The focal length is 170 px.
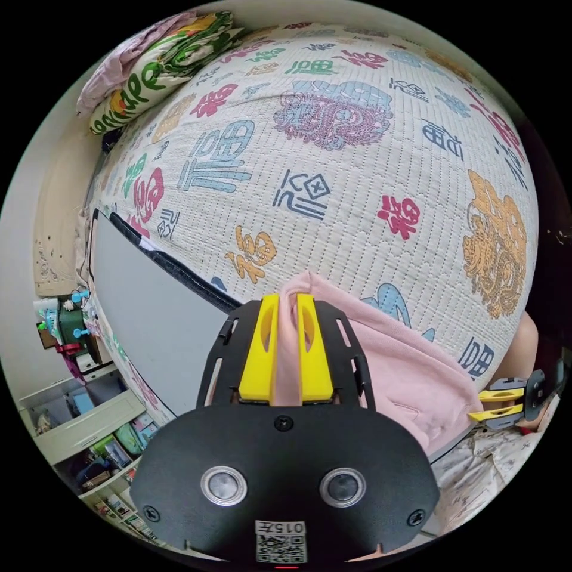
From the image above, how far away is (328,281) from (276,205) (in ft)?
0.462

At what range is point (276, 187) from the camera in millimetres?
240

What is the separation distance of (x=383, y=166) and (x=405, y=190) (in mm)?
50

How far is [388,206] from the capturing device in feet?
0.641

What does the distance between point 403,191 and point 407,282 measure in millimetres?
134

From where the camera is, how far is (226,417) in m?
0.046

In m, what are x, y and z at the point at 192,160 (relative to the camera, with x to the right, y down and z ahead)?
(-0.214, -0.289, 0.288)

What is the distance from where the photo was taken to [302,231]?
235mm

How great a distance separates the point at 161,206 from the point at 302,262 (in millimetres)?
386

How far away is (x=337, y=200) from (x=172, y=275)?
0.340 meters

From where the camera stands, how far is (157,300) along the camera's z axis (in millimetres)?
341

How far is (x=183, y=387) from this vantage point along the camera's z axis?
0.347 metres

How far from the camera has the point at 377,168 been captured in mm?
193

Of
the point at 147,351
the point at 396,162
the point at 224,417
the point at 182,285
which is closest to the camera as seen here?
the point at 224,417

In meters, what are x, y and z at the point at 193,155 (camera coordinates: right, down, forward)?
(-0.216, -0.307, 0.287)

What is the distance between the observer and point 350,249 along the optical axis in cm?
21.8

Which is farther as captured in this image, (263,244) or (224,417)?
(263,244)

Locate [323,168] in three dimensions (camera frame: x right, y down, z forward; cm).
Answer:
(5.6, -17.9, 21.6)

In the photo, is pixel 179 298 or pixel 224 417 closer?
pixel 224 417

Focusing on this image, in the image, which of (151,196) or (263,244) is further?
(151,196)

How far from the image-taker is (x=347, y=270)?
0.725 feet

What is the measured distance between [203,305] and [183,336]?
0.351 feet

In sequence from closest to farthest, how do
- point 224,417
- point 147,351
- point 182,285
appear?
point 224,417
point 182,285
point 147,351
